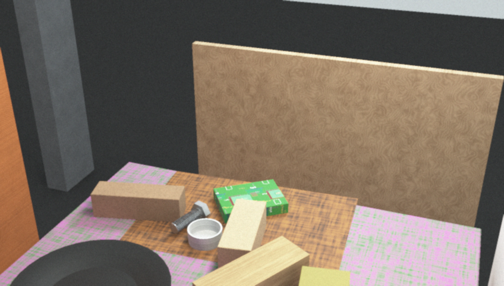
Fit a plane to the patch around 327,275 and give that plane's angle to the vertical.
About 90 deg.
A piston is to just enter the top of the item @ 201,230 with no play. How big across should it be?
About 5 centimeters.
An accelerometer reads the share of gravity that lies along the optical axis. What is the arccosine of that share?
About 63 deg.
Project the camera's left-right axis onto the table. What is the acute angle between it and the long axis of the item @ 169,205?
About 7 deg.
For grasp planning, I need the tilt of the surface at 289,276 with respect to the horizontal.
About 90 deg.
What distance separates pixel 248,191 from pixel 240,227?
About 16 centimeters.
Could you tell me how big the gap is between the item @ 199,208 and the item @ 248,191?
About 2 centimeters.
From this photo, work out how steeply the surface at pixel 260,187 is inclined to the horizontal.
About 0 deg.
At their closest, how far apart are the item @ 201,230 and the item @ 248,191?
About 3 centimeters.
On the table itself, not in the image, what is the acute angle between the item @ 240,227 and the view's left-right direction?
About 79 deg.
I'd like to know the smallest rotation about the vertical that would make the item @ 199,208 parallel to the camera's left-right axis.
About 52 deg.
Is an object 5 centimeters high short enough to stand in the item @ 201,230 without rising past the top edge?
No.
